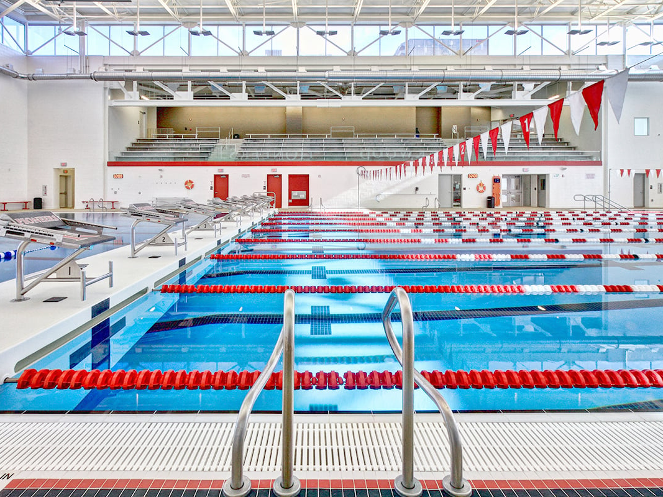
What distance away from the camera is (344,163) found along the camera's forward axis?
24.5 meters

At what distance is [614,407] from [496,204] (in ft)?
76.8

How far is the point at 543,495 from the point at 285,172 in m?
23.5

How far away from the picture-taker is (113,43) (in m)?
22.6

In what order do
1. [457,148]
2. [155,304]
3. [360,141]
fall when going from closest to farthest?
[155,304] < [457,148] < [360,141]

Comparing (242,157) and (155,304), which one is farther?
(242,157)

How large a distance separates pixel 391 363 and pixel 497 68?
23789 millimetres

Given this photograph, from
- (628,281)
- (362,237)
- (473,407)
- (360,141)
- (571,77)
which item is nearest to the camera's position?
(473,407)

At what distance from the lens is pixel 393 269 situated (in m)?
6.91

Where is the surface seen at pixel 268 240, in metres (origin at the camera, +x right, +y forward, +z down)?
(-1.25, 9.97, -0.17)

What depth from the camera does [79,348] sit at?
346 centimetres

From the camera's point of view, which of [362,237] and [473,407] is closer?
[473,407]

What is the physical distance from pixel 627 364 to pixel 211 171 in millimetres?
22624

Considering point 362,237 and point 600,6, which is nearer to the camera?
point 362,237

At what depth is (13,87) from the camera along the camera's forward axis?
21261 millimetres

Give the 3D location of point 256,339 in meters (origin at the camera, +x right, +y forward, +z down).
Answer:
(-0.58, 3.91, 0.71)

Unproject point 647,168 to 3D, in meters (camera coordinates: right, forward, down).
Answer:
(15.05, 24.33, -3.83)

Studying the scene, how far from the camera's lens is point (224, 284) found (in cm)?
612

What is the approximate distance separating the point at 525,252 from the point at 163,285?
5.95 meters

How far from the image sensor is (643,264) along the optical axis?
731 cm

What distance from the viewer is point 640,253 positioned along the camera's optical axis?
8.31 metres

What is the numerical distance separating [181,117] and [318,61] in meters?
9.85

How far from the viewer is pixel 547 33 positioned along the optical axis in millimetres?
23697
